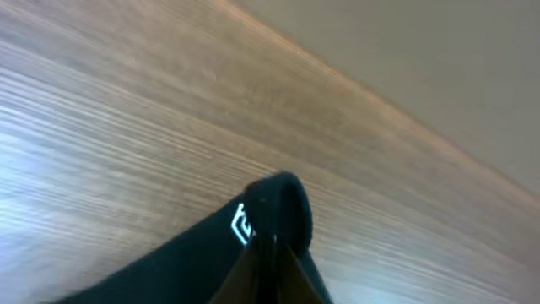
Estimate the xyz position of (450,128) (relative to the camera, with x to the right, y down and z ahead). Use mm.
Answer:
(179, -24, 271)

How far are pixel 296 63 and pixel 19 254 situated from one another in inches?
7.63

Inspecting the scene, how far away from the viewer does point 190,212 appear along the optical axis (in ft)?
0.47

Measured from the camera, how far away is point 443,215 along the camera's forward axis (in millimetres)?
241

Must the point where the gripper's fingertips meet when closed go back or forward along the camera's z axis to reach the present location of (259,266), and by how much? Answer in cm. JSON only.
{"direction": "back", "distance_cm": 2.3}

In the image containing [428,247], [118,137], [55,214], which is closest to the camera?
[55,214]

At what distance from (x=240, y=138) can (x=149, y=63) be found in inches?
2.69

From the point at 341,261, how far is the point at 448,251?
0.12 m

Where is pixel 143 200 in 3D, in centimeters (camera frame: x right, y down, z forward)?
(-6.3, 2.4, 13.6)

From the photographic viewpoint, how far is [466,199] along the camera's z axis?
0.867 ft

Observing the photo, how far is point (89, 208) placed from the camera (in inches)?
4.91

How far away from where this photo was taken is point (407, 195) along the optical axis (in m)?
0.23

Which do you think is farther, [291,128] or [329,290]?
[291,128]

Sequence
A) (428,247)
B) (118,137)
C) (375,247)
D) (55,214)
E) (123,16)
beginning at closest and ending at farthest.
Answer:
(55,214) → (118,137) → (123,16) → (375,247) → (428,247)

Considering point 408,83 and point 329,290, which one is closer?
point 329,290

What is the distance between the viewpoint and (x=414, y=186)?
235 mm

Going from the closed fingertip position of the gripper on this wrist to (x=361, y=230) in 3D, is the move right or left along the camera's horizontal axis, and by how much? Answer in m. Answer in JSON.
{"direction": "right", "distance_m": 0.066}

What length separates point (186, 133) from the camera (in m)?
0.16

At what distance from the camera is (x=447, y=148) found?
0.28 m

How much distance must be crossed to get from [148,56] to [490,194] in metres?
0.35

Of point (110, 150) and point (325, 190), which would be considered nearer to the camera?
point (110, 150)

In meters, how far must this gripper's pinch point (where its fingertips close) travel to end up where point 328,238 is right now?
0.10

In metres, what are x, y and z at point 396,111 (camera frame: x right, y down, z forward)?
(0.118, -0.039, 0.254)

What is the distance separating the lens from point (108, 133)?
0.14 meters

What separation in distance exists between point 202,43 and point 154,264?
13.5cm

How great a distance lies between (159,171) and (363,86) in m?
0.18

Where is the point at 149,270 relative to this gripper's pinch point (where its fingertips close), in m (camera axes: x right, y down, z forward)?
(-0.055, 0.021, 0.032)
